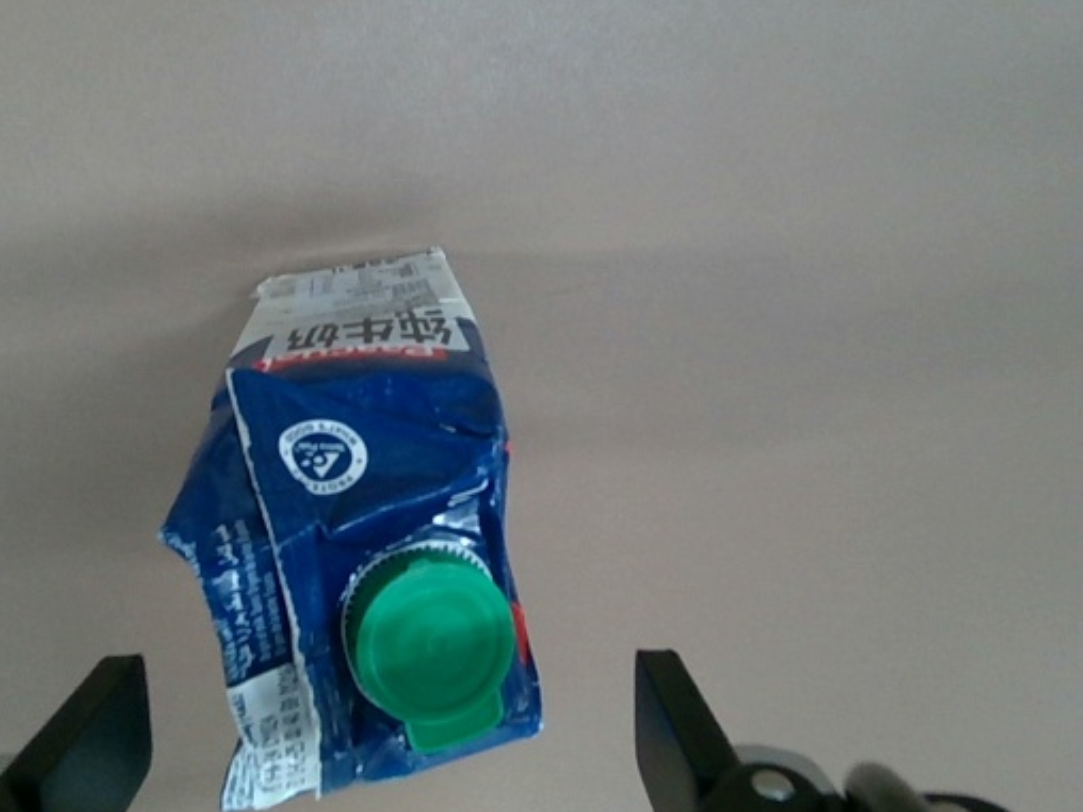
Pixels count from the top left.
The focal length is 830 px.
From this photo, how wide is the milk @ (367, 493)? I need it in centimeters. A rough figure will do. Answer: 6 cm.
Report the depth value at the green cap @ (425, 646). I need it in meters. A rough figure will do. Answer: 0.15 m.
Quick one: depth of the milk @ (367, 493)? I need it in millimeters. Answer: 155 mm.
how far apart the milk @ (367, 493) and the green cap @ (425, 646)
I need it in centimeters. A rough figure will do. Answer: 3 cm.
